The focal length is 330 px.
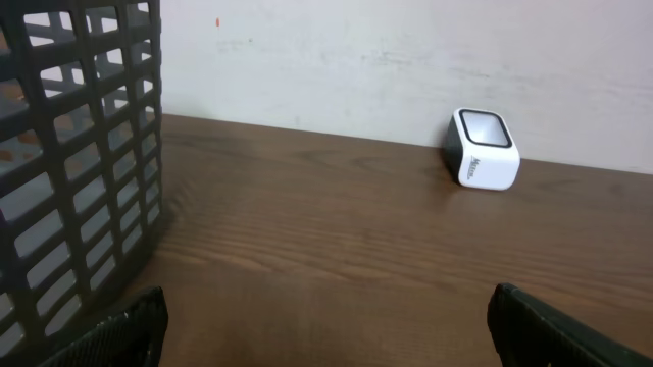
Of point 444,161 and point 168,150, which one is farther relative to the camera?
point 444,161

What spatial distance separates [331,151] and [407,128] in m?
0.153

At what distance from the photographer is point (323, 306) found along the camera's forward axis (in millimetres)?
285

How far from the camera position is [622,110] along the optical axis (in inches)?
21.96

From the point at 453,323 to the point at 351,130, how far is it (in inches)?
15.45

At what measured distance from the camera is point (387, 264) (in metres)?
0.341

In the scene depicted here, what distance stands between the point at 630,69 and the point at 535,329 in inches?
26.10

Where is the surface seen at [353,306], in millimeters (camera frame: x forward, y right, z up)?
(290, 22, -107)

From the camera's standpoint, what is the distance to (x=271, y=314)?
10.64 inches

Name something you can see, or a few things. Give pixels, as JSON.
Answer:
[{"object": "large grey mesh basket", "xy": [70, 153]}]

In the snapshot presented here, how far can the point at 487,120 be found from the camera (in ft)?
1.674

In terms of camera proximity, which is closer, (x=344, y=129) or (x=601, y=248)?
(x=601, y=248)

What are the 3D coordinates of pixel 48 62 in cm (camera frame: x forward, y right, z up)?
(14.5, -12.4, 5.4)

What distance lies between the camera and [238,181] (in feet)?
1.436

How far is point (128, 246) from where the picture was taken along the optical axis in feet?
0.858

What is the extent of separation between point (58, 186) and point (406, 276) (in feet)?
0.938

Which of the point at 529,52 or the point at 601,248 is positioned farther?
the point at 529,52

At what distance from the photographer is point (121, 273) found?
25.6cm
